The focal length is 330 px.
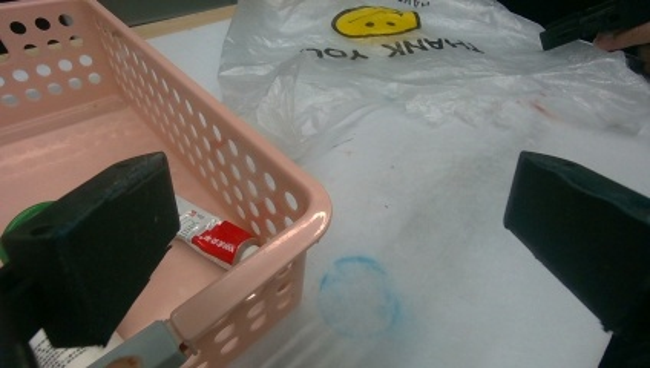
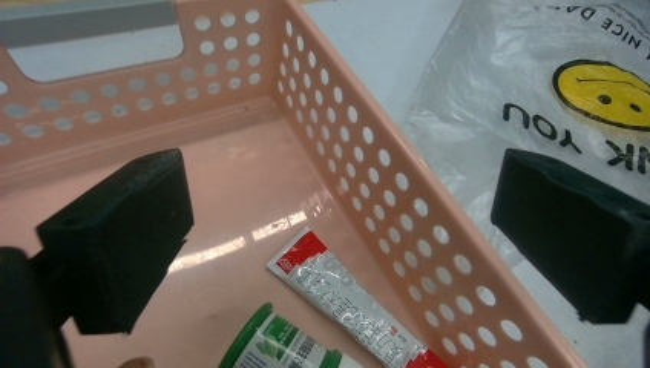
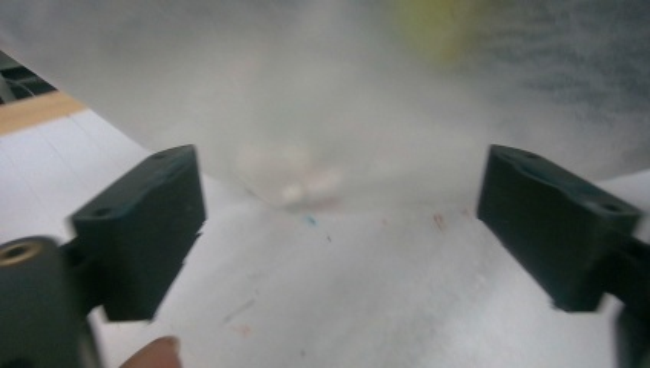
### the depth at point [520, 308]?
Around 22.2 centimetres.

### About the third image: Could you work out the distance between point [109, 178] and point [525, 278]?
Around 33.5 centimetres.

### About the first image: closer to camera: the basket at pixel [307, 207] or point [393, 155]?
It's the basket at pixel [307, 207].

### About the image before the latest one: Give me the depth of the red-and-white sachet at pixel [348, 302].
Looks like 17.8 centimetres.

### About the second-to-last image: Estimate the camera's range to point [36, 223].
18.3 centimetres.

